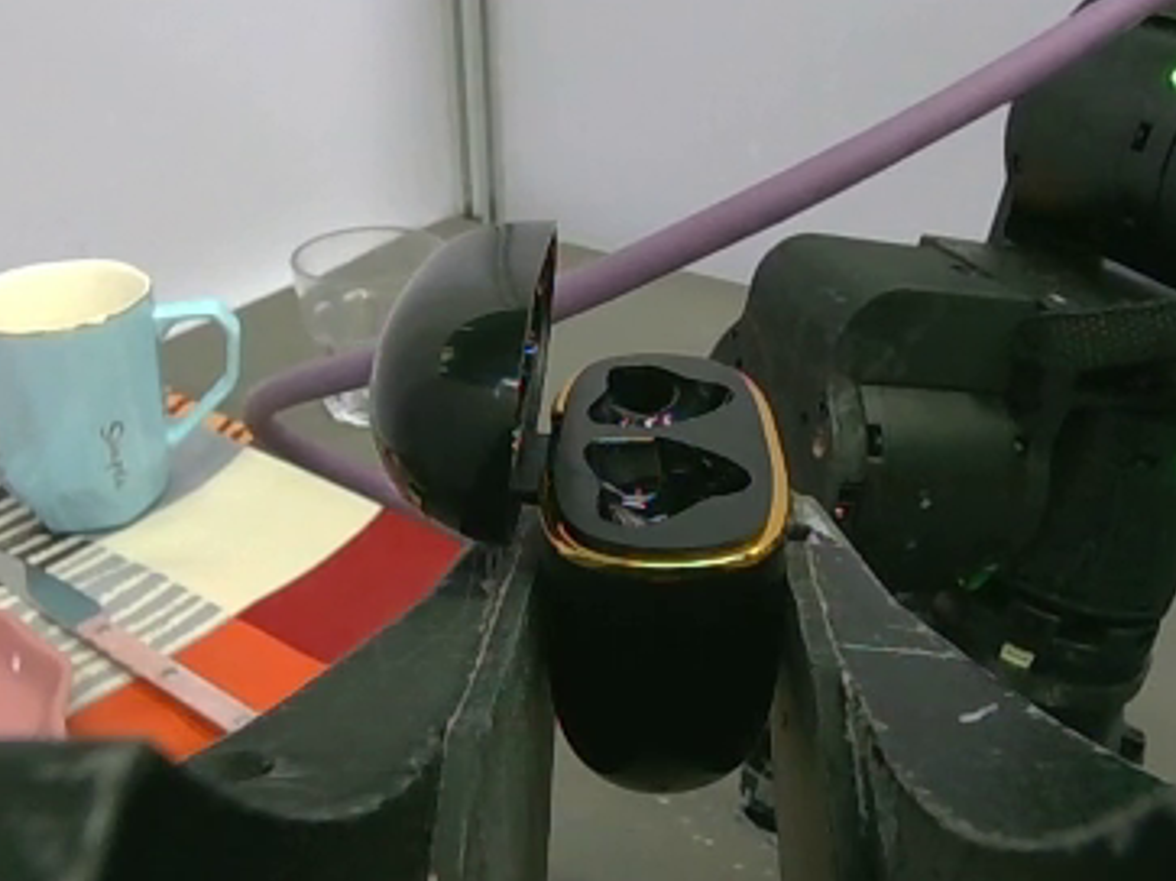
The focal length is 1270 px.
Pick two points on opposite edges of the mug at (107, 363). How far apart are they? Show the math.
True size ≈ 12.0 cm
Endpoints: (77, 260), (148, 506)
Size in the image = √((148 - 77)² + (506 - 260)²) = 256 px
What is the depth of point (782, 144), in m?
0.900
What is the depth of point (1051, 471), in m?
0.269
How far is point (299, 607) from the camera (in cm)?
53.9
